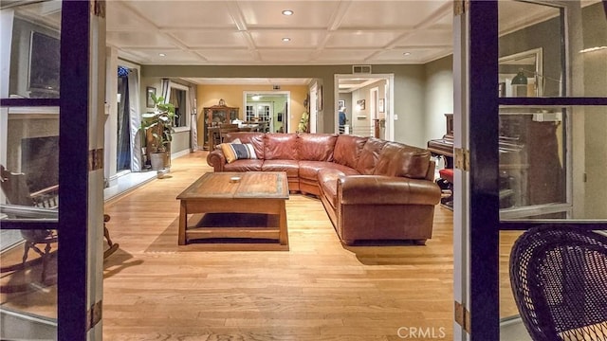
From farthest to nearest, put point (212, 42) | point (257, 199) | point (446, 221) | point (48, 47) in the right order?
point (212, 42) → point (446, 221) → point (257, 199) → point (48, 47)

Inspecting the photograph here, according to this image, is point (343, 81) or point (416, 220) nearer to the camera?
point (416, 220)

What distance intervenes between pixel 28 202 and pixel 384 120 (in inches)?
308

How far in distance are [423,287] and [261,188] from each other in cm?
177

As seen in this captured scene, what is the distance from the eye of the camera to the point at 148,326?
204 cm

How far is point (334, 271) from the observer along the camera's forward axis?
2832 millimetres

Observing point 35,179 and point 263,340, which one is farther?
point 263,340

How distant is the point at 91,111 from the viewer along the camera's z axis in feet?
4.78

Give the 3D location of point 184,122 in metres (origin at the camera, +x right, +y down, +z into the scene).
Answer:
(-3.75, -1.51, 11.85)

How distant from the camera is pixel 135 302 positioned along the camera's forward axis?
2320 millimetres

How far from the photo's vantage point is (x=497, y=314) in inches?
57.7

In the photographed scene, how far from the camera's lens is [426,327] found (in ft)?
6.70

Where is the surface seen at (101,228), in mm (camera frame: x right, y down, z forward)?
(-838, 241, 1558)

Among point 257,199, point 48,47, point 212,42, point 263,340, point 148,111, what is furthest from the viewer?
point 148,111

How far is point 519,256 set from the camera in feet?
4.05

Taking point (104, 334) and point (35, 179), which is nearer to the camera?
point (35, 179)

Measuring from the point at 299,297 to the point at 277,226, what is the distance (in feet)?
4.29

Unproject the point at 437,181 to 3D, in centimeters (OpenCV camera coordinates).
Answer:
(211, 17, 590)

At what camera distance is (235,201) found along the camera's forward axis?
3.37 m

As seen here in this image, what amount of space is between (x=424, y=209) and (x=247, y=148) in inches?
142

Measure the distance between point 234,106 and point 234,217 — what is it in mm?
9243

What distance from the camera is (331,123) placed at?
809 cm

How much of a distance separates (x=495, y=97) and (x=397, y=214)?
2067mm
